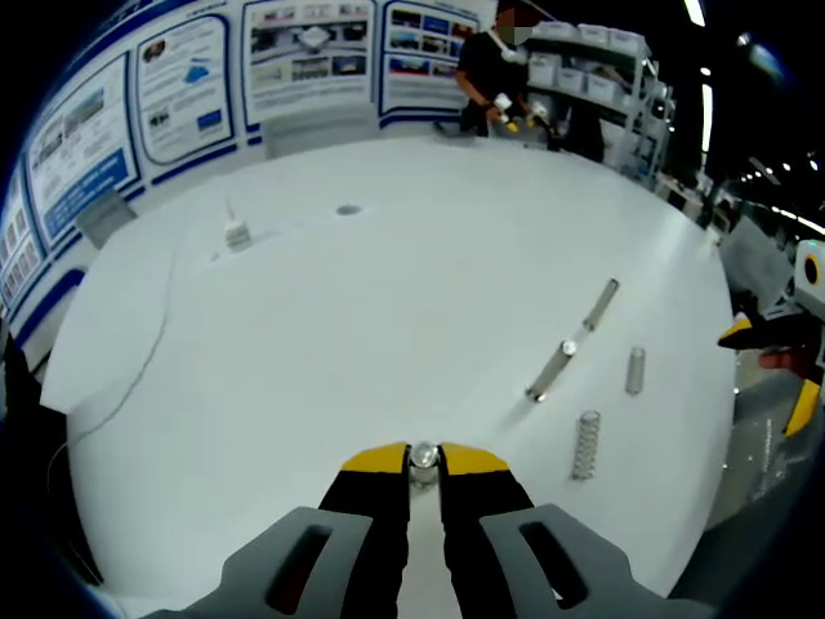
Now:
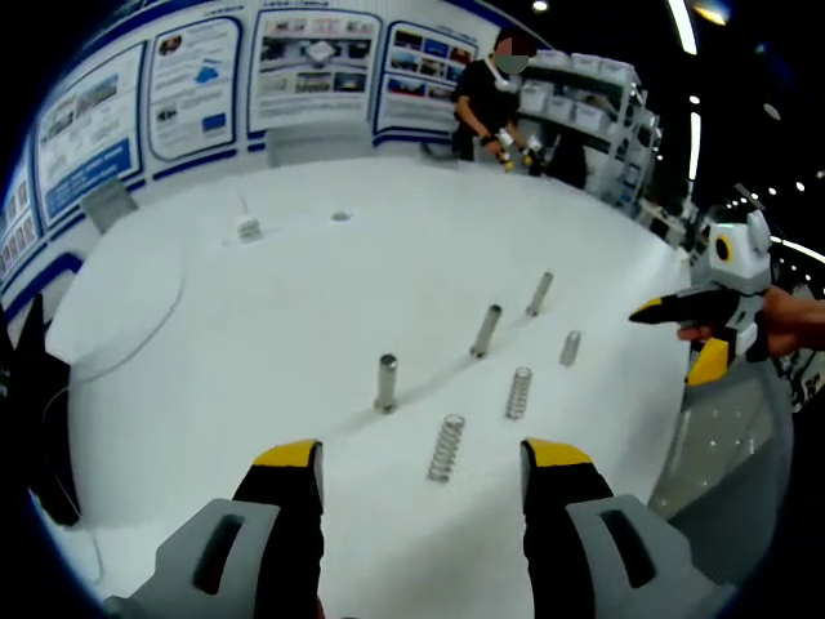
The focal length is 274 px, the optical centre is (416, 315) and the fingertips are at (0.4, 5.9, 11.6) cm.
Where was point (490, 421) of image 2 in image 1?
[554, 486]
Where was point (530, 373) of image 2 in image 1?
[598, 416]
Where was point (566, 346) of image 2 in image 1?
[630, 367]
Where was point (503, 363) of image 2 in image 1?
[561, 400]
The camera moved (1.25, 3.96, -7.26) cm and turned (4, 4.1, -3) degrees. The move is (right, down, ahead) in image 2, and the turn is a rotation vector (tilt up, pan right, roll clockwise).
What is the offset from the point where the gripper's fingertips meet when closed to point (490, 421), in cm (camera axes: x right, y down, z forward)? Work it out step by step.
Match in image 1: (554, 486)
Lens distortion: too large to triangulate
Estimated depth ≈ 21.0 cm
Right of the camera ≈ 6.1 cm
Down from the camera ≈ 8.7 cm
Offset = (right, down, depth) − fingertips = (6.1, 8.7, 21.0) − (0.4, 5.9, 11.6) = (5.7, 2.8, 9.4) cm
Would closing now pinch that exact spot? no
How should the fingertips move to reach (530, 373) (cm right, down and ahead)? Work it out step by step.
Match in image 1: (598, 416)
Lens distortion: too large to triangulate
Estimated depth ≈ 23.9 cm
Right of the camera ≈ 10.7 cm
Down from the camera ≈ 5.4 cm
Offset = (right, down, depth) − fingertips = (10.7, 5.4, 23.9) − (0.4, 5.9, 11.6) = (10.3, -0.5, 12.3) cm
Would closing now pinch that exact spot? no
